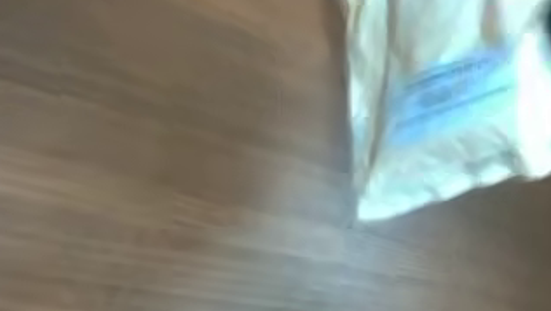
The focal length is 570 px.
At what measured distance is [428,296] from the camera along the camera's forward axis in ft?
1.760

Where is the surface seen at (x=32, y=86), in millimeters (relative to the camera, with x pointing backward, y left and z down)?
(-355, 149, -42)

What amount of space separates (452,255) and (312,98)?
0.224m

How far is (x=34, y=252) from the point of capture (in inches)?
14.15

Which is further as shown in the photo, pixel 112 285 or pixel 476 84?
pixel 112 285

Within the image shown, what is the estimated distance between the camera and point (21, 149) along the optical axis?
354 millimetres

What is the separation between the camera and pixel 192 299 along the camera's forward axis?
1.362 ft

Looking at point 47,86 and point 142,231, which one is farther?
point 142,231

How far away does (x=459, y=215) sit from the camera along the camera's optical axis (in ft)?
1.802

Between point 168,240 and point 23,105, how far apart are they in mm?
130

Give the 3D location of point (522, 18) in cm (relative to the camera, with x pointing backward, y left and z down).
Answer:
(-26.0, -11.2, -6.2)

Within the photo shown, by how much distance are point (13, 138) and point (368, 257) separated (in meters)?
0.301

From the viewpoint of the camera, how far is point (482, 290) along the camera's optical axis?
0.574 meters

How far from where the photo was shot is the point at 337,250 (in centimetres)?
47.9

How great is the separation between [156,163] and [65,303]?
11.1cm

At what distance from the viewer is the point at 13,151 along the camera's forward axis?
352 mm

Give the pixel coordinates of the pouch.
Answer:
(459, 51)

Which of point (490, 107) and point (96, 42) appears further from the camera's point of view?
point (96, 42)
